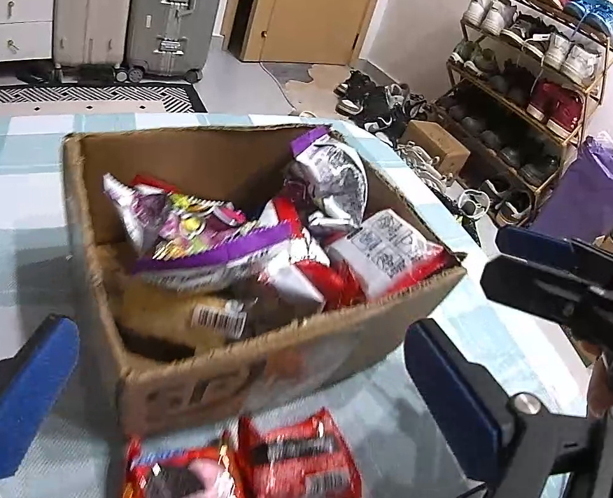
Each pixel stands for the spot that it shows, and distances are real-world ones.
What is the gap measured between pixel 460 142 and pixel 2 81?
7.951 feet

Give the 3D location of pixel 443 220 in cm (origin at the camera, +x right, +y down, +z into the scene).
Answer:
(21.2, -4.0, 57.6)

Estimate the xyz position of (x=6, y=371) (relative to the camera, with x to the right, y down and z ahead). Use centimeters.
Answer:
(-6.8, 3.2, 6.9)

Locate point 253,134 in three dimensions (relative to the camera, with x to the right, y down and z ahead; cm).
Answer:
(-4.4, -9.7, 32.0)

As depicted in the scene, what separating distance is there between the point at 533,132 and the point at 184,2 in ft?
6.166

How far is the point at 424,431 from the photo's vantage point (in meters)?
0.316

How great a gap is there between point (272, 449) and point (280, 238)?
135 millimetres

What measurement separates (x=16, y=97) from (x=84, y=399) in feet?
5.824

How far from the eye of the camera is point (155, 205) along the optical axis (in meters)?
0.217

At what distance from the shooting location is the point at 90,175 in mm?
265

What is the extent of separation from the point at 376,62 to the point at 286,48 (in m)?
0.795

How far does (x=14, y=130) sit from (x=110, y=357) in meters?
0.433

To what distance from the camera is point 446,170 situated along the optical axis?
5.887 ft

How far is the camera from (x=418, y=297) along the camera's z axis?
24.3 centimetres

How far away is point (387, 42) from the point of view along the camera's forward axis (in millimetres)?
2662

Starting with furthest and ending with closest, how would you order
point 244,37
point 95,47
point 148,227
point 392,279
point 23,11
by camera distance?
point 244,37 > point 95,47 > point 23,11 > point 392,279 > point 148,227

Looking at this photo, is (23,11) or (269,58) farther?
(269,58)

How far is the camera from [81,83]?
1553mm

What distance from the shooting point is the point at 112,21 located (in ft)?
4.708

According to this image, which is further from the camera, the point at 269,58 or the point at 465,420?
the point at 269,58

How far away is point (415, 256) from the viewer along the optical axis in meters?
0.268

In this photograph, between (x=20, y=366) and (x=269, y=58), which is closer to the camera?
(x=20, y=366)

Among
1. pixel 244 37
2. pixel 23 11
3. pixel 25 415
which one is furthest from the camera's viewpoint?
pixel 244 37
